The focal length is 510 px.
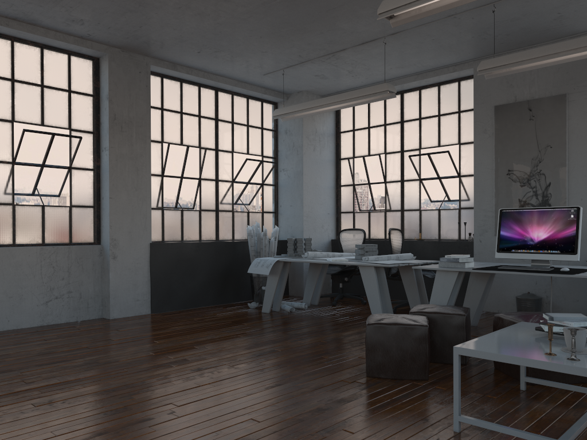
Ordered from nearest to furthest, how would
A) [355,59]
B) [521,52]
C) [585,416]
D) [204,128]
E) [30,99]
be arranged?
[585,416], [521,52], [30,99], [355,59], [204,128]

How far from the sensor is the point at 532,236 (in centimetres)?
460

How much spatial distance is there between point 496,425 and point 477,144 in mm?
4822

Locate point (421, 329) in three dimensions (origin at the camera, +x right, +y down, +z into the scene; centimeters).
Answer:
(89, 66, 354)

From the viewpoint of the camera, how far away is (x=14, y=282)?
18.0 feet

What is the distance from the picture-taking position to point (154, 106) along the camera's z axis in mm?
6788

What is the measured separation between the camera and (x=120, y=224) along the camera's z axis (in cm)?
617

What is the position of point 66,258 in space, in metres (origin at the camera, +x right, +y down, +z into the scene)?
(-2.62, 0.28, 5.88)

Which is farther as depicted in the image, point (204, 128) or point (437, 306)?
point (204, 128)

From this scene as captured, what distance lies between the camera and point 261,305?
23.4ft

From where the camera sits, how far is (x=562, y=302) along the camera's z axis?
19.4ft

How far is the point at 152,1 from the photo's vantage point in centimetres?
488

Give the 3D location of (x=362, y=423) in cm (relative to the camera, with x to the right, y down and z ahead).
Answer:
(38, 103, 277)

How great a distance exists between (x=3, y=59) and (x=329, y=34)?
11.7 feet

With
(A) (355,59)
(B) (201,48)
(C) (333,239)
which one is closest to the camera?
(B) (201,48)

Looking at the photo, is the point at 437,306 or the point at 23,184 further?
the point at 23,184

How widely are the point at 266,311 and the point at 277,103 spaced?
12.1 ft

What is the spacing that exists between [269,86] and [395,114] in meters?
1.98

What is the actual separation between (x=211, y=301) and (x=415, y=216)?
3245 millimetres

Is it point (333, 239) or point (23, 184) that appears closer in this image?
point (23, 184)

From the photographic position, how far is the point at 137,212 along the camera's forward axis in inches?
249

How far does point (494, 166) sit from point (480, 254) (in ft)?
3.72

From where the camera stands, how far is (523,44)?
6.08 meters
